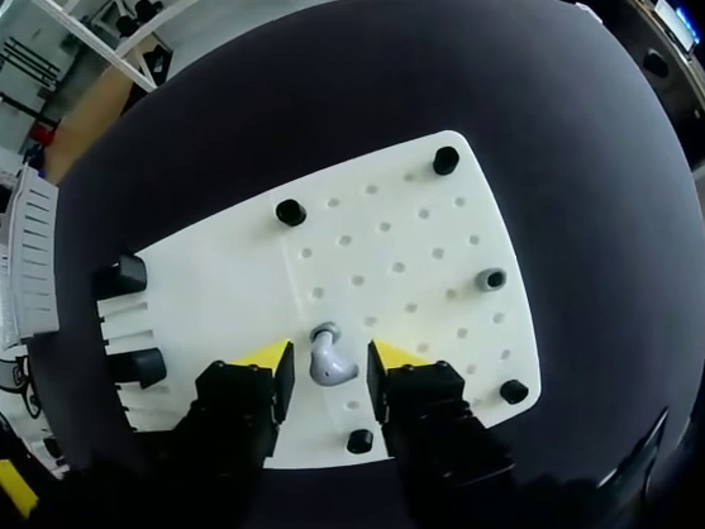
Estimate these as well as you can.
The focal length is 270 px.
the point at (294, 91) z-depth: 15 cm
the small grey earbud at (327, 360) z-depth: 9 cm
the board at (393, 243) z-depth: 13 cm
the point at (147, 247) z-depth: 15 cm
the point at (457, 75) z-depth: 13 cm
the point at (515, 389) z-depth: 10 cm
